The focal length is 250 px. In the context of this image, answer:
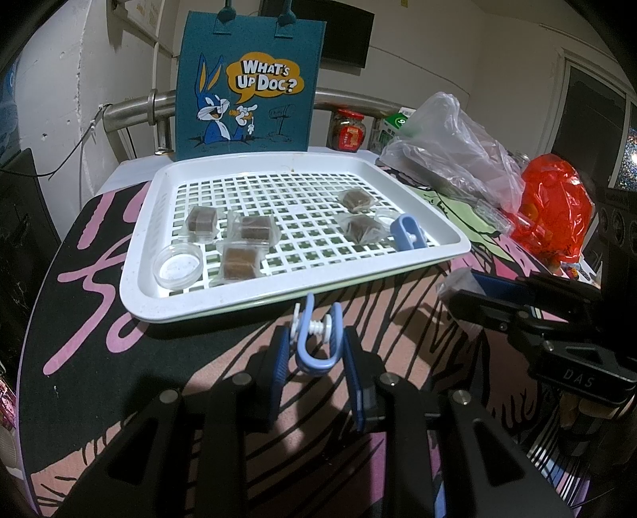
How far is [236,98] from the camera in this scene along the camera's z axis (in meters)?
0.339

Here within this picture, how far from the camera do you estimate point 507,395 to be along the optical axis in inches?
5.22

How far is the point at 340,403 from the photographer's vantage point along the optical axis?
12.8 cm

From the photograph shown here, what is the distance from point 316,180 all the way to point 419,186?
22.6 centimetres

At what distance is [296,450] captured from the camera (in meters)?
0.104

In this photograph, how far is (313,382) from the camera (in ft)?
0.447

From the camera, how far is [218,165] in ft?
0.961

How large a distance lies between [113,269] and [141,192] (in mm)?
154

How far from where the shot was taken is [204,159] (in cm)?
28.3

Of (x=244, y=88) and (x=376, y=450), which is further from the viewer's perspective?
(x=244, y=88)

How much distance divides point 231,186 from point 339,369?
0.806 ft

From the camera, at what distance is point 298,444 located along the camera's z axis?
10.6 cm

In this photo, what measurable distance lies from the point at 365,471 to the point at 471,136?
1.789 ft

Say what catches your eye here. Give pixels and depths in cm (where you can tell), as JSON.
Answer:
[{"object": "white screw", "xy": [317, 327], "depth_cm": 12.2}, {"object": "cartoon-printed tablecloth", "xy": [95, 318]}, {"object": "round clear lid", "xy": [177, 265]}, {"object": "white perforated plastic tray", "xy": [292, 281], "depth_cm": 14.4}]

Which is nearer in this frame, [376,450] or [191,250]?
[376,450]

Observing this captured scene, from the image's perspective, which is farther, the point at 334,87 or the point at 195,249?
the point at 334,87

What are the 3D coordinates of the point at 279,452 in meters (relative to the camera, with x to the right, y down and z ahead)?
(-0.019, 0.096, 0.101)

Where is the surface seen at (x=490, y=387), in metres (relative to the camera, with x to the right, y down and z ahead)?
(0.137, 0.093, 0.139)
